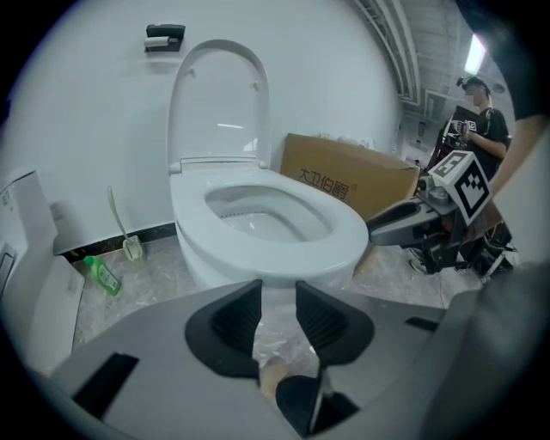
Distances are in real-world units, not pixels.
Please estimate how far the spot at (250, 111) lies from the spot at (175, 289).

846 mm

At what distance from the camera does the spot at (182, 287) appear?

489 mm

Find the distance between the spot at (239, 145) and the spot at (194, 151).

173 mm

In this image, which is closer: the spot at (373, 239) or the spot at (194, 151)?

The spot at (373, 239)

